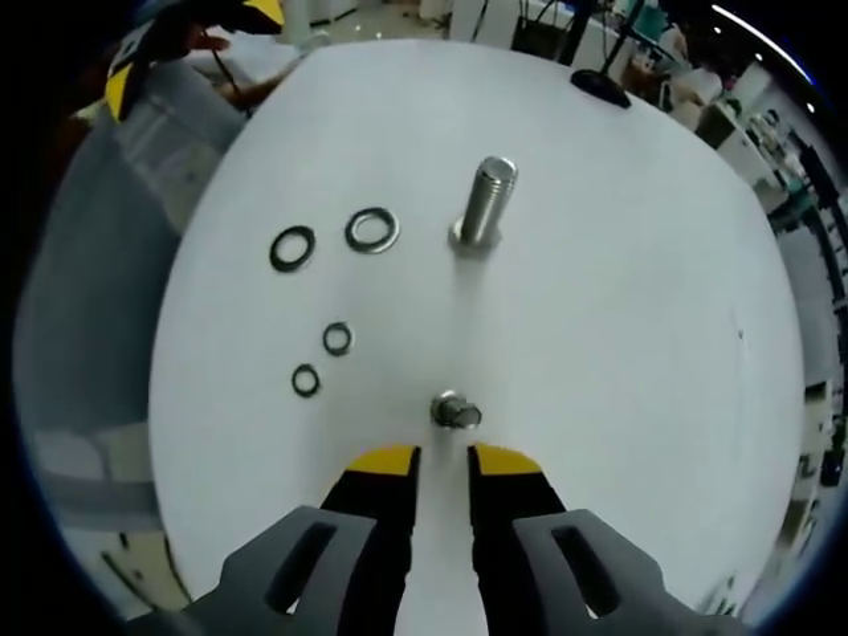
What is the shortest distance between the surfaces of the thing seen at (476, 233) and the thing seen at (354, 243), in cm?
3
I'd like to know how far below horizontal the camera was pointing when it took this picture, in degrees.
74
